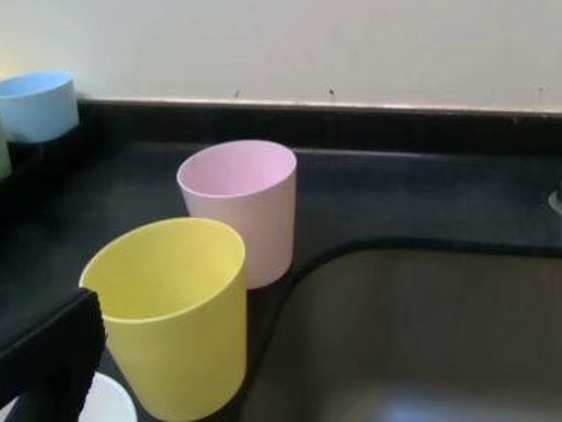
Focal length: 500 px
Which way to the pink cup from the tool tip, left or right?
left
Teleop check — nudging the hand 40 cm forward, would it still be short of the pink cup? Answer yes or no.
no
